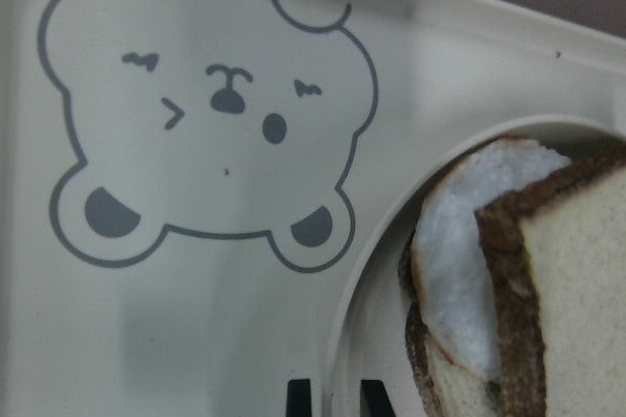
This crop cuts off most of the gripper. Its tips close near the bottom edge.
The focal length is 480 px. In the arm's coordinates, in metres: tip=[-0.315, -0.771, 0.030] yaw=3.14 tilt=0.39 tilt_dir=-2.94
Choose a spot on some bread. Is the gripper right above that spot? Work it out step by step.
Bread: pixel (575, 299)
Spot straight below the gripper: (299, 382)
Error right in the image: about 0.070 m
Error up in the image: about 0.036 m
Image right, in the arm's axes = (cos(yaw), sin(yaw)) = (cos(3.14), sin(3.14)) = (-1.000, 0.002)
Image up, in the arm's axes = (-sin(yaw), cos(yaw)) = (-0.002, -1.000)
Move = error right * image right + error up * image up = 0.070 * (-1.000, 0.002) + 0.036 * (-0.002, -1.000) = (-0.070, -0.036) m
Goal = tip + move = (-0.315, -0.771) + (-0.070, -0.036) = (-0.385, -0.807) m
Distance to move = sqrt((-0.070)^2 + (-0.036)^2) = 0.079 m
Lined up (within 0.02 m)? 0.079 >= 0.02, so no
